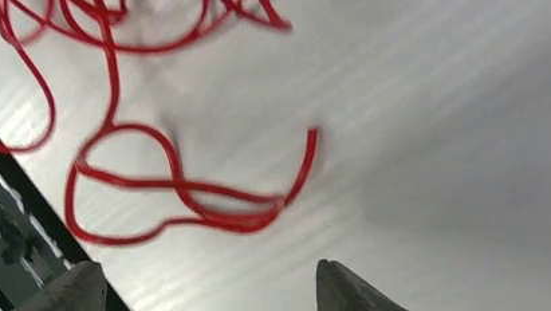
Say which is more distant from the camera: point (274, 267) or point (528, 99).
A) point (274, 267)
B) point (528, 99)
Answer: A
How far does the camera sit from point (516, 306)?
A) 0.27 meters
B) 0.17 meters
C) 0.10 meters
D) 0.43 meters
Answer: B
how far is point (187, 32) from point (231, 275) in real life
A) 0.03 meters
B) 0.08 meters
C) 0.01 meters
D) 0.04 meters
Answer: B
From the camera, how far is point (162, 129)?
A) 0.04 meters
B) 0.02 meters
C) 0.09 meters
D) 0.18 meters
Answer: D
Tell me the distance from the viewpoint to point (187, 32).
A) 0.17 meters
B) 0.23 meters
C) 0.12 meters
D) 0.33 meters
Answer: A
What's the depth to point (254, 187)?
A) 0.12 meters
B) 0.18 meters
Answer: B
What's the camera depth reading for point (231, 275)?
A) 0.19 meters
B) 0.33 meters
Answer: A
